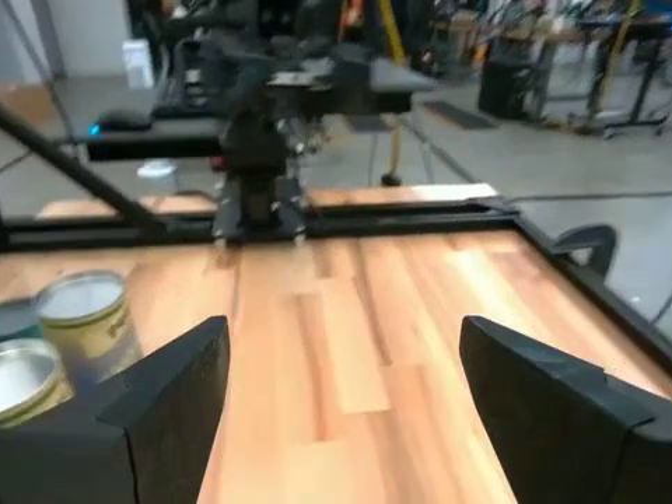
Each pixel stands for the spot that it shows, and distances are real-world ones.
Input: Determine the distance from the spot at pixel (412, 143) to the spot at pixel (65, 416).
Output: About 160.1 inches
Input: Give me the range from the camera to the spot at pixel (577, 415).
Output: About 2.7 inches
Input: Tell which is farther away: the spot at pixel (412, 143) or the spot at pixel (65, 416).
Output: The spot at pixel (412, 143)
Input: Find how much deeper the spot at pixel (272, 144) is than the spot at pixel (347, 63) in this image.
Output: About 6.8 inches
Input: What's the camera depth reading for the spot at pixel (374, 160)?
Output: About 133.6 inches
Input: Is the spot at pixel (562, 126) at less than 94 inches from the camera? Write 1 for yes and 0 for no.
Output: 0
